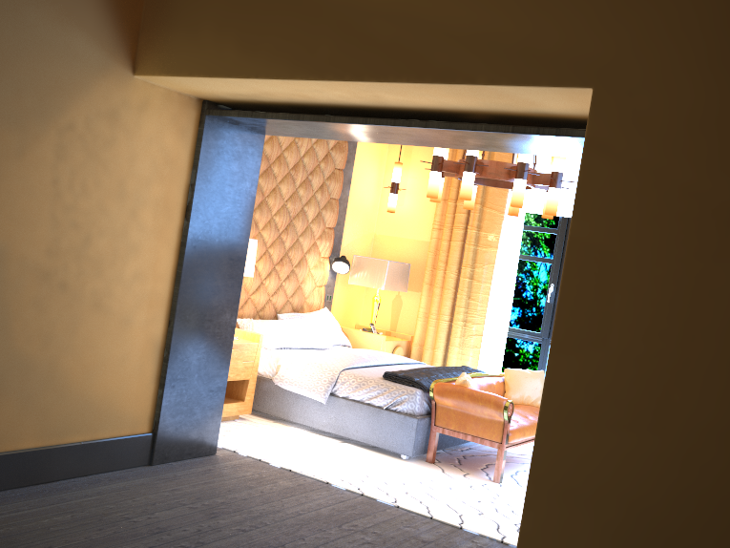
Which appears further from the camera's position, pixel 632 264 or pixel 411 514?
pixel 411 514

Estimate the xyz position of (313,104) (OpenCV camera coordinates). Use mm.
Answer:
(-278, -912, 4553)

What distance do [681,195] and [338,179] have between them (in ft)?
18.0

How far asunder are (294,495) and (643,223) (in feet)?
8.90

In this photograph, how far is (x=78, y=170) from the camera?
4.29m

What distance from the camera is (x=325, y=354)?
6.94m

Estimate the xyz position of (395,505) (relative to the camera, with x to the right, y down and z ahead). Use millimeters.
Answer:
(180, 1371, 5012)

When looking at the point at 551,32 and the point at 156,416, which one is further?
the point at 156,416

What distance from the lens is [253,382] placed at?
665cm

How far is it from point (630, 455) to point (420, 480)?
9.04 feet

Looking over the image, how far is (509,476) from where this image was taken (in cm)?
621

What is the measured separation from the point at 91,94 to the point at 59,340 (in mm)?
1273

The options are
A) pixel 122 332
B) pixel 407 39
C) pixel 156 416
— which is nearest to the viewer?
pixel 407 39

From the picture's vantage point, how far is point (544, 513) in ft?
10.6

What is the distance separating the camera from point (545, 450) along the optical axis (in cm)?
324

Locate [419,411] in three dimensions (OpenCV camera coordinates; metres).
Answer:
(0.40, 1.00, 6.20)

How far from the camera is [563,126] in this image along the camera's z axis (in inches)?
161

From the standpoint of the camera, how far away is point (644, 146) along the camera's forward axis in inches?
123

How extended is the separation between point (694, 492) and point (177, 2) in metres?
3.34

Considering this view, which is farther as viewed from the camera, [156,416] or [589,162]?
[156,416]

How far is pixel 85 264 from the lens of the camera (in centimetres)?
441

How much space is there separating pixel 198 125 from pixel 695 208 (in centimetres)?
298

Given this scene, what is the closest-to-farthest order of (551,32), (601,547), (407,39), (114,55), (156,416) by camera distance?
1. (601,547)
2. (551,32)
3. (407,39)
4. (114,55)
5. (156,416)
